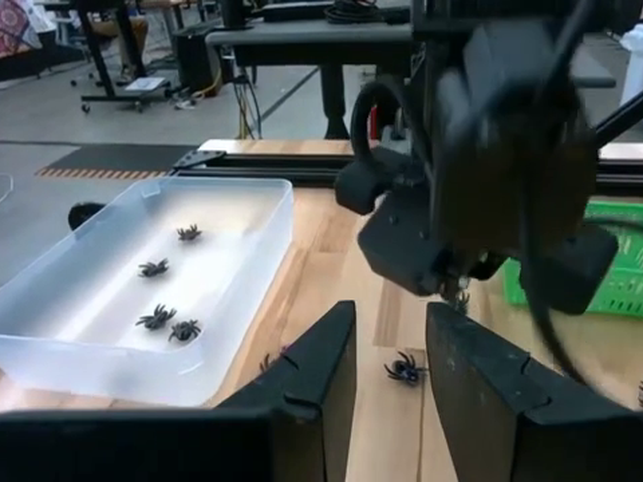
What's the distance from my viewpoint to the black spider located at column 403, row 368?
Approximately 32.6 cm
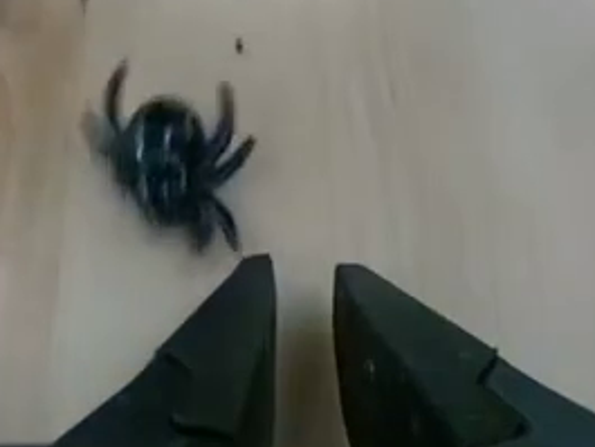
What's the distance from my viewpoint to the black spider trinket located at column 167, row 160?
Approximately 11.1 cm
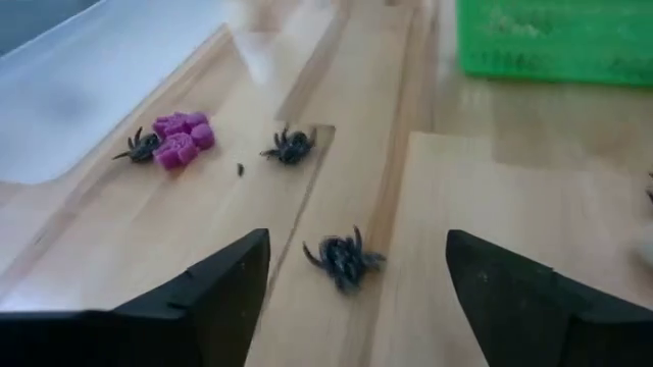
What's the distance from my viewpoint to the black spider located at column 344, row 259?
Approximately 13.7 cm
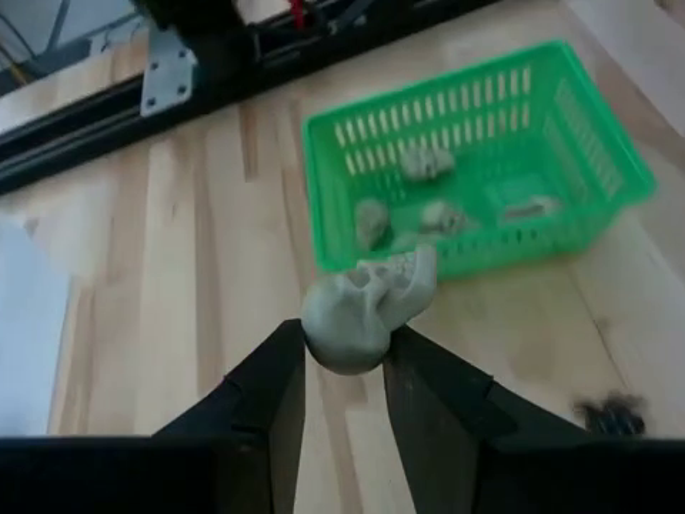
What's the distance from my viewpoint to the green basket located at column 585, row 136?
Approximately 24.7 cm
